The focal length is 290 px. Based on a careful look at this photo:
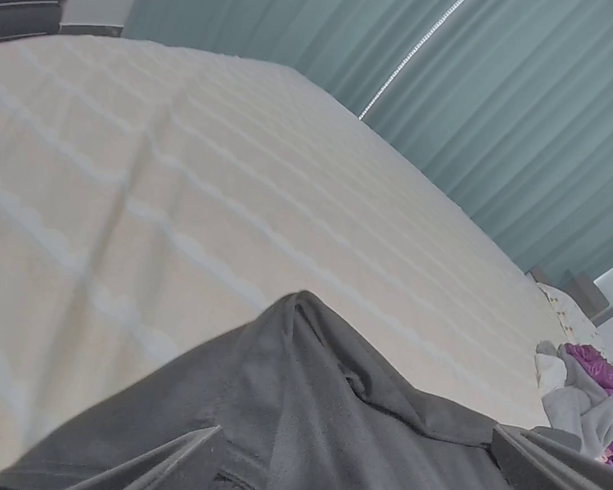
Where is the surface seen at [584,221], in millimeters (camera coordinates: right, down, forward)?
(1500, -197, 1169)

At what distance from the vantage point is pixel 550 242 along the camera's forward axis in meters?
1.297

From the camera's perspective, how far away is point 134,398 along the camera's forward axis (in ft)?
0.392

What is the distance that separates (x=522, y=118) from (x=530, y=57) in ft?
0.979

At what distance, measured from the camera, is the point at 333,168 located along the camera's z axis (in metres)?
0.516

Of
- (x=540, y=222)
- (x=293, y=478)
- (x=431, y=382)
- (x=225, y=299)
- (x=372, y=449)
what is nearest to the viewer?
(x=293, y=478)

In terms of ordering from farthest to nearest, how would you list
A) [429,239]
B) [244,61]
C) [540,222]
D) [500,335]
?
1. [540,222]
2. [244,61]
3. [429,239]
4. [500,335]

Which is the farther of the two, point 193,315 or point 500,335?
point 500,335

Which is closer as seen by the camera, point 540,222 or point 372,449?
point 372,449

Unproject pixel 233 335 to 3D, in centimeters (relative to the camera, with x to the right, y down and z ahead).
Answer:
(-4.7, 5.5, 17.7)

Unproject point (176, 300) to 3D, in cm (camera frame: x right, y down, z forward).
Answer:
(-8.5, 3.3, 18.2)

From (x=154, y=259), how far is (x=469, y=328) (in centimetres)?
41.7

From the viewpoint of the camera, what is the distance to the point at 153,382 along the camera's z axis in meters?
0.131

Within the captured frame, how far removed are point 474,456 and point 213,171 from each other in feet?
1.275

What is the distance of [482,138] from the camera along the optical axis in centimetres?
122.3

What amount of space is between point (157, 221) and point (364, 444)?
21.9cm

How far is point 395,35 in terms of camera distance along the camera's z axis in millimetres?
1164

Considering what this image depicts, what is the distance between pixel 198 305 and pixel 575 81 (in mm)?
1697

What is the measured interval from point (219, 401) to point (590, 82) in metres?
1.769

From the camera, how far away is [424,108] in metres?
1.267

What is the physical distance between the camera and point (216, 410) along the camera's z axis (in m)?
0.134

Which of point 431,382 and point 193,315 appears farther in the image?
point 431,382

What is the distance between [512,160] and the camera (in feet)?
3.957
